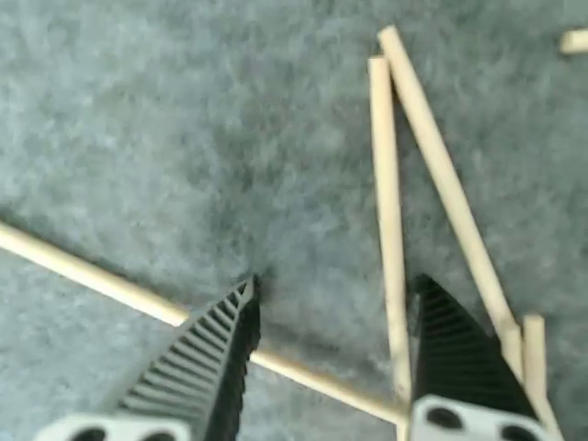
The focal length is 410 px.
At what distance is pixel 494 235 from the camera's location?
0.119 meters

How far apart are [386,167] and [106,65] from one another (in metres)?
0.077

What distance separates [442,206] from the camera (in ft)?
0.384

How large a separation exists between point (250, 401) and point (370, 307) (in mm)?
51

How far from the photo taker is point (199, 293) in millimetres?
125

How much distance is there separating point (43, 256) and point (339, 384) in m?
0.093

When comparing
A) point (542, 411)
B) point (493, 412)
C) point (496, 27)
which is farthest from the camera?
point (542, 411)

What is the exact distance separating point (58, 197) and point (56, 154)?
12 mm

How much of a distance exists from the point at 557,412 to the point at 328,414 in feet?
0.251

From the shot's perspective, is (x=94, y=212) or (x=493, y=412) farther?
(x=94, y=212)

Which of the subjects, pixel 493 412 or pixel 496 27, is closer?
pixel 493 412

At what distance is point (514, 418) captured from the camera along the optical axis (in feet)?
0.240

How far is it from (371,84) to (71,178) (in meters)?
0.085

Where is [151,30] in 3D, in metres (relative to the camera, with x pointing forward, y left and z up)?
(0.104, 0.035, 0.047)

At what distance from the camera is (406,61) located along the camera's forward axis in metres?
0.103

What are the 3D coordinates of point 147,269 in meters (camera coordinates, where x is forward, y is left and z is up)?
(0.123, 0.042, -0.014)

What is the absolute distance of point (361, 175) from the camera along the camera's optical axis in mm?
114

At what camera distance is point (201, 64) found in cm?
10.6

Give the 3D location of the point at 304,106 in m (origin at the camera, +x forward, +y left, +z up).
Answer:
(0.109, -0.003, 0.030)

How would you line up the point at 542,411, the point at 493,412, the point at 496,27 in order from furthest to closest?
the point at 542,411, the point at 496,27, the point at 493,412

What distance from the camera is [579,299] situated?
12.5cm

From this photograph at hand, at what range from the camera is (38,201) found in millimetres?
116

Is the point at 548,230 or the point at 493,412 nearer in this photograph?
the point at 493,412
